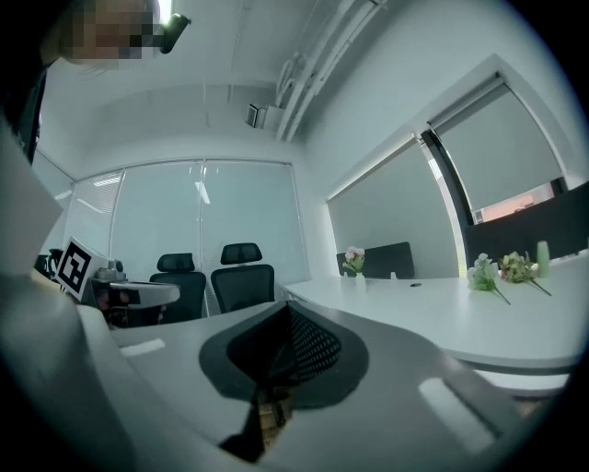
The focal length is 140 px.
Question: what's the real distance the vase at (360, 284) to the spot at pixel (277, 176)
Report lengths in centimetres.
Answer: ~156.7 cm

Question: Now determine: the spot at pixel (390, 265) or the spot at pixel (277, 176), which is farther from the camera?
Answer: The spot at pixel (277, 176)

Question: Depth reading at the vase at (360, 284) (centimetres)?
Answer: ~76.2 cm

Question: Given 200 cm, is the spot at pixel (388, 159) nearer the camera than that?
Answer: Yep

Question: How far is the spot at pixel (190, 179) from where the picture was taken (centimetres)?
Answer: ~132.5 cm

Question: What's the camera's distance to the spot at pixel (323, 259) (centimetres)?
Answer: ~166.1 cm

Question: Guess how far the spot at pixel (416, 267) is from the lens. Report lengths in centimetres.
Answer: ~80.2 cm

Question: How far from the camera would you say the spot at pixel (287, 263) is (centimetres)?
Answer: ~154.5 cm

